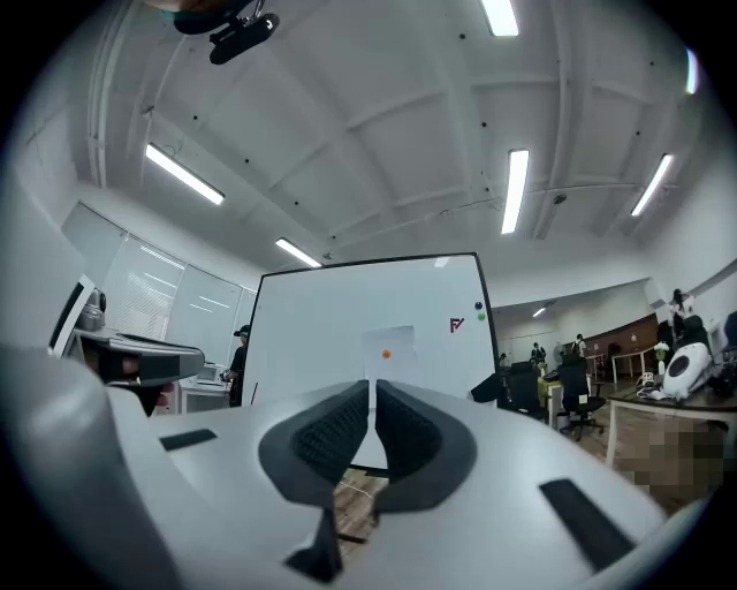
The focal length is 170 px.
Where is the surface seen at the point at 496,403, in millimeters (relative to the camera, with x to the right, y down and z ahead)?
(469, 408, 495)

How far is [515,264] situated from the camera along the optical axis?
326.1 centimetres

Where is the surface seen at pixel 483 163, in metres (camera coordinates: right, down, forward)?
(1.671, -1.937, 1.944)

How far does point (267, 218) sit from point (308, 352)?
3.317 meters

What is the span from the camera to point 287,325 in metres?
0.840

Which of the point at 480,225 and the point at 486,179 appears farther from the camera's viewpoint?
the point at 480,225

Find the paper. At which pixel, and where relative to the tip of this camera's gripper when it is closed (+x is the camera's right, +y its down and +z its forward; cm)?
[389,346], offset (8.6, 16.0, 57.8)

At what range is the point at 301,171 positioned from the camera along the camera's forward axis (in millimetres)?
2296

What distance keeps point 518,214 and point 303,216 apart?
3.615 meters

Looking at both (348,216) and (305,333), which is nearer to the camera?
(305,333)

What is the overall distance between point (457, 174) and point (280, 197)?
3.020m

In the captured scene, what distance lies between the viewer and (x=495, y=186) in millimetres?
2237

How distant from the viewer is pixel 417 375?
2.030 ft

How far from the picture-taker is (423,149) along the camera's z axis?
195.1 cm

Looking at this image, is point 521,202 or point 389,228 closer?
point 521,202

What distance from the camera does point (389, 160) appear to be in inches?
85.65

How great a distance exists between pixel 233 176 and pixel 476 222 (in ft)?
14.643

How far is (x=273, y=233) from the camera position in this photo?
11.135ft
